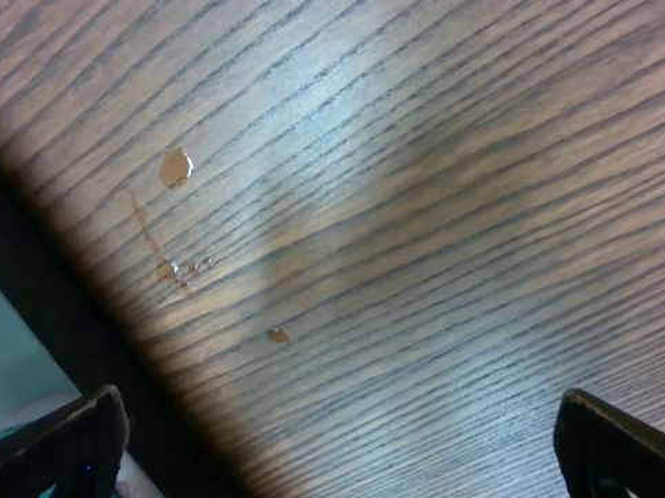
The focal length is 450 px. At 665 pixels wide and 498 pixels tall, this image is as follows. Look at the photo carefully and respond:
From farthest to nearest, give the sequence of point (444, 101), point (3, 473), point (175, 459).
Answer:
point (175, 459)
point (444, 101)
point (3, 473)

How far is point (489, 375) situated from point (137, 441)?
0.141 meters

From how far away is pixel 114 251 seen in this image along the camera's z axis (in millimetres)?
185

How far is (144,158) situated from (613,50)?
0.568 feet

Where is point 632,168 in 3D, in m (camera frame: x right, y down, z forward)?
(0.108, -0.029, 0.159)

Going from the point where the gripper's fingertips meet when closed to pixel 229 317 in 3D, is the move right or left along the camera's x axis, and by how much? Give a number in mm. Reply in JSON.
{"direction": "left", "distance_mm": 44}

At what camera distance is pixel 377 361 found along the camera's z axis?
18.6 centimetres

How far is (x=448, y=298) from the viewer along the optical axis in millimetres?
177

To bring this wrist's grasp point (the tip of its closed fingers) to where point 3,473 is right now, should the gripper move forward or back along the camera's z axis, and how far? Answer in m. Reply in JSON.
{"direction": "back", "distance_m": 0.032}

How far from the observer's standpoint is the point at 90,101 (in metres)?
0.171

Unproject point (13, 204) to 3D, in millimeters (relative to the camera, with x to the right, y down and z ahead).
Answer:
(-125, -18, 177)

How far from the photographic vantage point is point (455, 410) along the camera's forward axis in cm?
18.9

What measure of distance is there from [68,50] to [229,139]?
0.068 metres

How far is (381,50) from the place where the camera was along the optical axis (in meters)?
0.157

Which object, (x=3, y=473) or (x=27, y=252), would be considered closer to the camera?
(x=3, y=473)

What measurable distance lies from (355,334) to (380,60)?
105 mm

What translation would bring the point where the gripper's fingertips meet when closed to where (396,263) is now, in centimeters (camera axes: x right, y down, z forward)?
(2.4, -2.9, 8.0)

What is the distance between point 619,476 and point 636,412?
13.6 cm

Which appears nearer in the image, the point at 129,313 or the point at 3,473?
the point at 3,473

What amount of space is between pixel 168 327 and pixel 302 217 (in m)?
0.075

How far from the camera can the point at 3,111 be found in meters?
0.175

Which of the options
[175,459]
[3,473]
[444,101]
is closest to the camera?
[3,473]

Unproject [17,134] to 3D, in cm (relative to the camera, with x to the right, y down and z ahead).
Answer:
(-12.4, -4.5, 17.7)

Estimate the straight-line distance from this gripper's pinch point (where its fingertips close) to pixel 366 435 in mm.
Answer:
112

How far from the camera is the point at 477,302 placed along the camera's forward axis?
0.176m

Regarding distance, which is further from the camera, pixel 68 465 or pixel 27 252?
pixel 27 252

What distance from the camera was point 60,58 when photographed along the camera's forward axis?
0.551 feet
